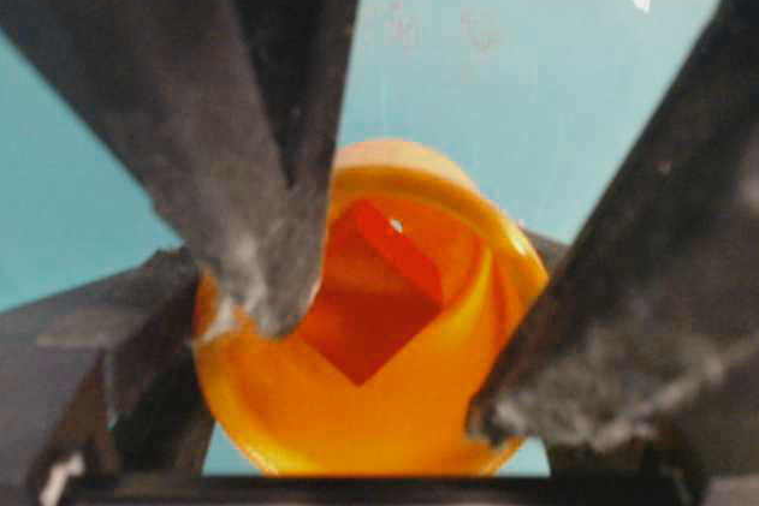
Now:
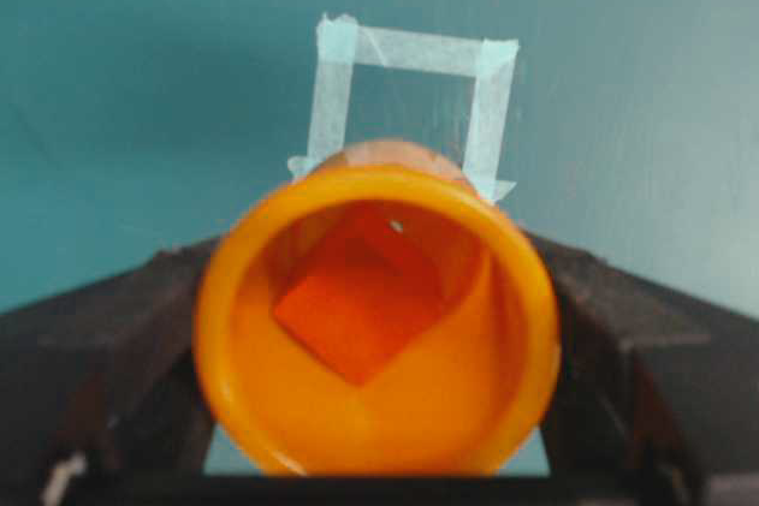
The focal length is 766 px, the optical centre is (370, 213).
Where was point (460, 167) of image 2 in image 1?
hidden
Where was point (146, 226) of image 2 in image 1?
hidden
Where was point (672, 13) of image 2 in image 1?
[597, 145]
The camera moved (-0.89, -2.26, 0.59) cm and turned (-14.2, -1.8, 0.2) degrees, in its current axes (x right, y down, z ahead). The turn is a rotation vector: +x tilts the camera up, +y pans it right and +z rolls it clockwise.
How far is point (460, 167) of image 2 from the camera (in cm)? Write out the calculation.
Match in image 1: hidden, so can't triangulate
Estimated depth: about 23.7 cm
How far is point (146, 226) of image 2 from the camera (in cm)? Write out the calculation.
Match in image 1: hidden, so can't triangulate
Estimated depth: about 24.4 cm
